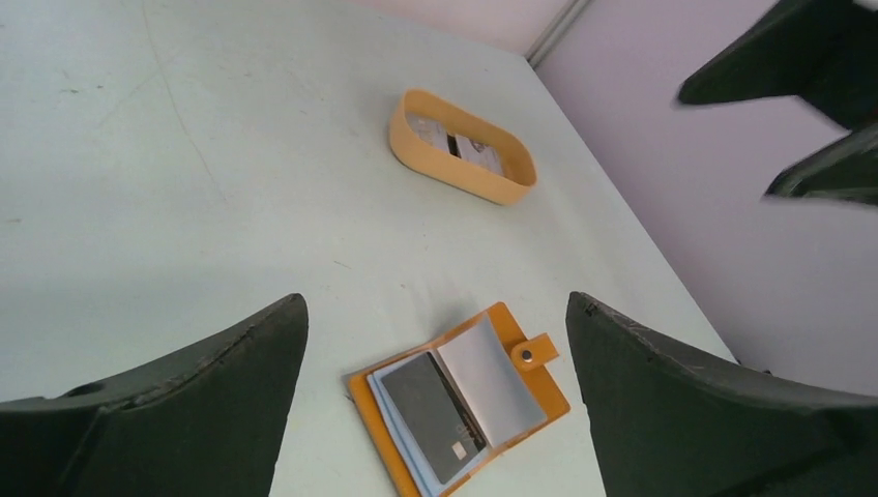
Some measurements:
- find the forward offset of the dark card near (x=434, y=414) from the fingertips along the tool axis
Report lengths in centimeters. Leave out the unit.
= 4
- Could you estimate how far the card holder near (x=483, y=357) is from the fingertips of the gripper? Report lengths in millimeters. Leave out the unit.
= 228
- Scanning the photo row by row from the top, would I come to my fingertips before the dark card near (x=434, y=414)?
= yes
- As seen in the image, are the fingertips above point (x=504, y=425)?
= yes
